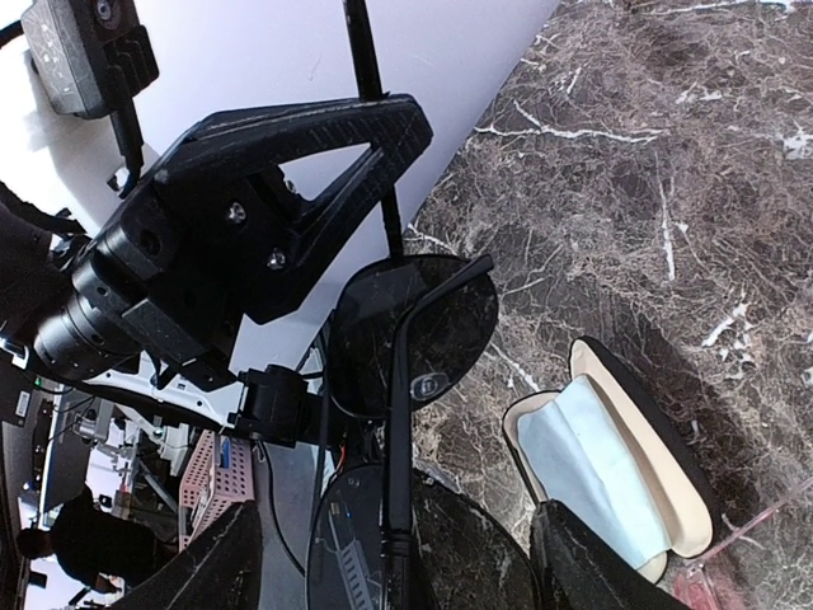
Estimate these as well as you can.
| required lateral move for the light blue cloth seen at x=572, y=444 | right |
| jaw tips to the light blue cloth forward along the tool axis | 143 millimeters |
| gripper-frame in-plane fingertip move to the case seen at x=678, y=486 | right 146 millimeters, then down 73 millimeters |
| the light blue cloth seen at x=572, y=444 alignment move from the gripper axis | right 121 millimeters, then down 115 millimeters |
